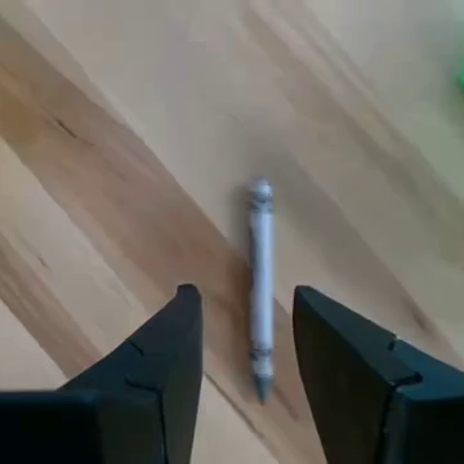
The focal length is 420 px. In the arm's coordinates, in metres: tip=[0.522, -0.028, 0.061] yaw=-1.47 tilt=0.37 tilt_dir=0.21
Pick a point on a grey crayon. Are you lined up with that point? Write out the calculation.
Grey crayon: at (259, 286)
Spot straight below the gripper: (246, 277)
Error right in the picture ≈ 0.006 m
Error up in the picture ≈ -0.004 m
Picture right, in the arm's axes = (cos(yaw), sin(yaw)) = (cos(-1.47), sin(-1.47)) = (0.101, -0.995)
Picture up, in the arm's axes = (-sin(yaw), cos(yaw)) = (0.995, 0.101)
Move = error right · picture right + error up · picture up = 0.006 · (0.101, -0.995) + (-0.004) · (0.995, 0.101) = (-0.003, -0.006) m
New position = tip + move = (0.522, -0.028) + (-0.003, -0.006) = (0.519, -0.034) m
Length of the move = √((-0.003)² + (-0.006)²) = 0.007 m
Lined up (within 0.02 m)? 0.007 < 0.02, so yes
